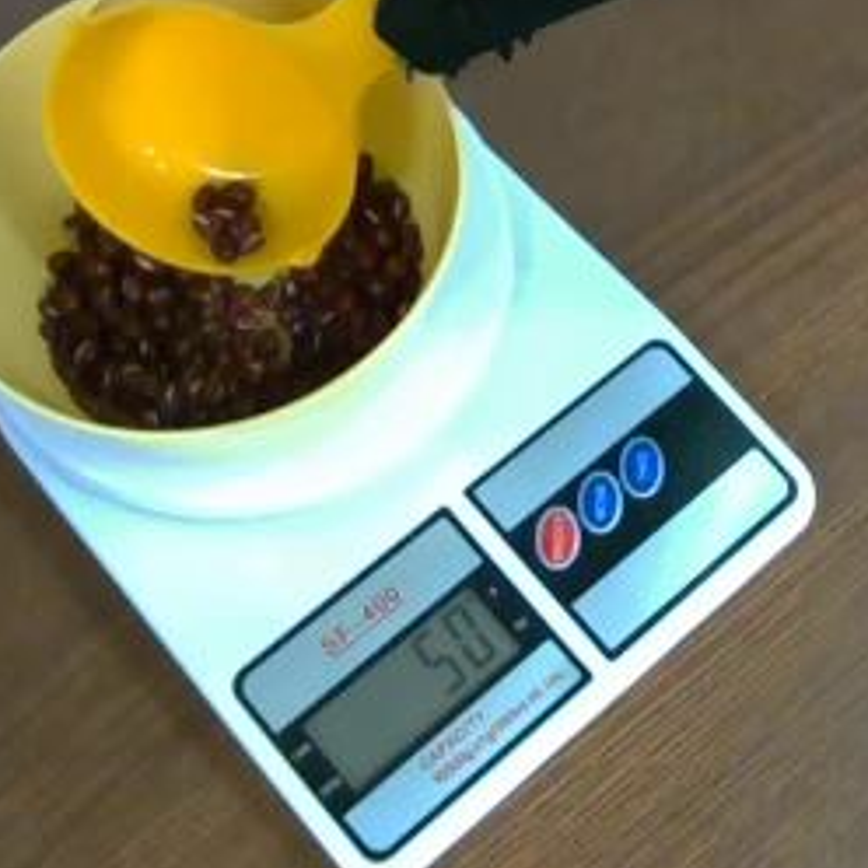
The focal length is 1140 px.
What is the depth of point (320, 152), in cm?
24.0
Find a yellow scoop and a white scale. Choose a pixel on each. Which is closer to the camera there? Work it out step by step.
Yellow scoop: at (204, 92), depth ≈ 24.0 cm
White scale: at (407, 624), depth ≈ 27.7 cm
Depths: 24.0 < 27.7
Answer: yellow scoop
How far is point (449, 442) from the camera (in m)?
0.290
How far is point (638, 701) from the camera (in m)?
0.290
